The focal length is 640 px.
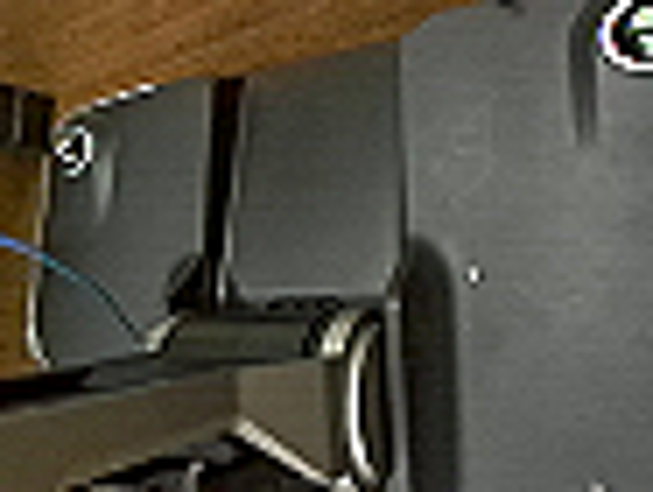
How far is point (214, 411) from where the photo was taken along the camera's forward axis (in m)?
0.32

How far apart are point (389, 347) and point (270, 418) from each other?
10.9 centimetres

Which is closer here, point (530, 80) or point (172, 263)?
point (530, 80)

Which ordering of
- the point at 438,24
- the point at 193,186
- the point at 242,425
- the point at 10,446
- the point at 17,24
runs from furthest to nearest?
the point at 17,24 > the point at 193,186 > the point at 438,24 > the point at 242,425 > the point at 10,446

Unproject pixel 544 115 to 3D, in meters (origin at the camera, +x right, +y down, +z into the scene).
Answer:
(0.154, -0.093, 0.457)

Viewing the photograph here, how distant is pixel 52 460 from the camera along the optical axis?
0.23 meters

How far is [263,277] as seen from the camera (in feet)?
1.89

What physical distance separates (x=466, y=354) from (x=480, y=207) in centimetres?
10.6

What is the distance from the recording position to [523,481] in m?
0.43

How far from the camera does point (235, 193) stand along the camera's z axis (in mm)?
613

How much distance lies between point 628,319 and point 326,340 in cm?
19.4

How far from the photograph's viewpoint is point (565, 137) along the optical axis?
45.0 centimetres

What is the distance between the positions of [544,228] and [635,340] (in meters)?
0.09

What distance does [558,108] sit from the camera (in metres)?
0.45

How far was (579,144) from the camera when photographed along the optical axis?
445 millimetres

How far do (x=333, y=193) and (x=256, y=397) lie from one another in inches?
10.18

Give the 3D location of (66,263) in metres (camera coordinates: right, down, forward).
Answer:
(-0.272, 0.019, 0.654)

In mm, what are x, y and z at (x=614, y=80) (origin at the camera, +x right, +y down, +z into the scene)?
(195, -113, 439)

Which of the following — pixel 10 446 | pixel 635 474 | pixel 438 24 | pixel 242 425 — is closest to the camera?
pixel 10 446

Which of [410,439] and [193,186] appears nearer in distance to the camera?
[410,439]

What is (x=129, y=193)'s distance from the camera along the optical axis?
24.83 inches

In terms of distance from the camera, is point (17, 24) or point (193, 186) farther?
point (17, 24)

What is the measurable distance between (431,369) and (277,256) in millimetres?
184
